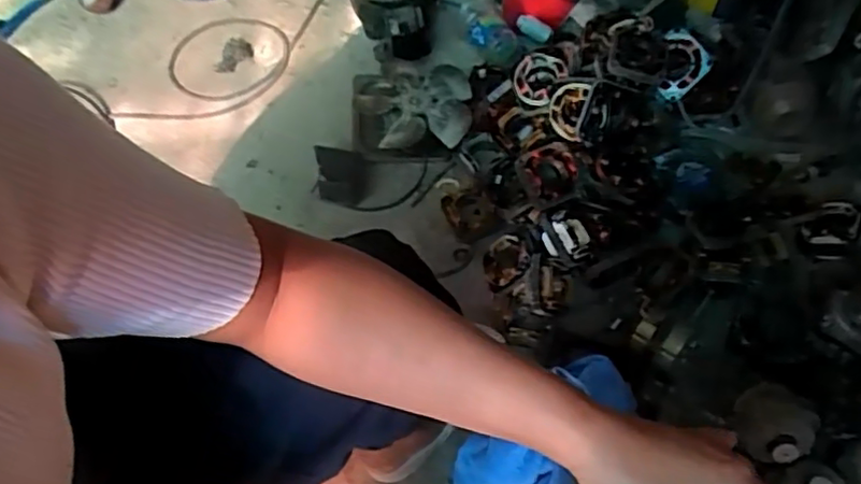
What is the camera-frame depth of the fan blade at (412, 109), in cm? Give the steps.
Opposite edges: (353, 109), (471, 109)
True span across the line of sight ≈ 18.7 cm
Span in the image = 471 - 353 = 118 px
Focal length ≈ 660 px
Distance from the camera = focal length · true span / span in the image = 660 · 18.7 / 118 = 104.6 cm
